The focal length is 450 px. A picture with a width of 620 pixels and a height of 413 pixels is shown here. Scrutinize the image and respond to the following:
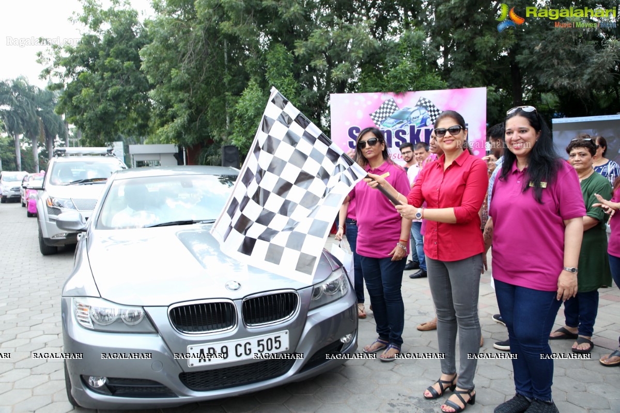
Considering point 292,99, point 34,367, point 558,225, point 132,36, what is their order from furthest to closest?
point 132,36
point 292,99
point 34,367
point 558,225

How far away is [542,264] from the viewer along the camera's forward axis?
8.11ft

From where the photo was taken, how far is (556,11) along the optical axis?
10.4m

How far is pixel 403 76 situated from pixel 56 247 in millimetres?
7922

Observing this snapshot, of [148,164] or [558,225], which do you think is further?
[148,164]

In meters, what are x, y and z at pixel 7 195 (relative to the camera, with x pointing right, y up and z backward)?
(-16.74, 0.59, -25.11)

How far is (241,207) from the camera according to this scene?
2.81 meters

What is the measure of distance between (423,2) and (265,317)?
1205 centimetres

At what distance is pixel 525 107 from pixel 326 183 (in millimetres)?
1208

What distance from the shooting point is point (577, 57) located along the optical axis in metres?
9.86

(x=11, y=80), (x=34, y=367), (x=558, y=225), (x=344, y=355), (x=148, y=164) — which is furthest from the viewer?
(x=11, y=80)

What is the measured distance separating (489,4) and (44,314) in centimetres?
1115

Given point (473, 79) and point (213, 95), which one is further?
point (213, 95)

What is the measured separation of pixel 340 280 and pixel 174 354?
1221 millimetres

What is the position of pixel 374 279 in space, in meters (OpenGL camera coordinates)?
(0.51, -0.58, -3.61)

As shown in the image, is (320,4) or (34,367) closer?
(34,367)

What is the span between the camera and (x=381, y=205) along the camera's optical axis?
3486 millimetres

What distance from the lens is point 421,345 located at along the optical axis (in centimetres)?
394

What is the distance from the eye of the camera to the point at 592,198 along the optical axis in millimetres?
3592

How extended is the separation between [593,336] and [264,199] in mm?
3278

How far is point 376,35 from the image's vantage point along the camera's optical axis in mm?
12773

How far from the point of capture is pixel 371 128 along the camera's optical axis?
351 centimetres

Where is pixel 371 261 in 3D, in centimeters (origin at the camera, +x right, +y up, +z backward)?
(49, -43, -358)
